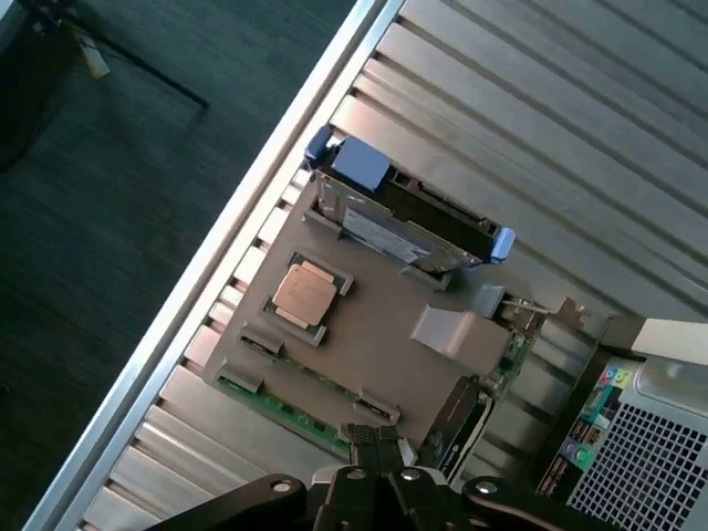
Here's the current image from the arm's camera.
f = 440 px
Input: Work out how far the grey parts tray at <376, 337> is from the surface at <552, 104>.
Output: 26.9 cm
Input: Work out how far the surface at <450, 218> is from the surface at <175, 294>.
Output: 25.7 cm
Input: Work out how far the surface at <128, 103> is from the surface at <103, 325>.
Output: 63.6 cm
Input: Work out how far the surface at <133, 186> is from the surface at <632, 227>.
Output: 122.1 cm
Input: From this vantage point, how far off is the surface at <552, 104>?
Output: 40.0 cm
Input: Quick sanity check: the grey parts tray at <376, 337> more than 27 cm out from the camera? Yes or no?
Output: yes
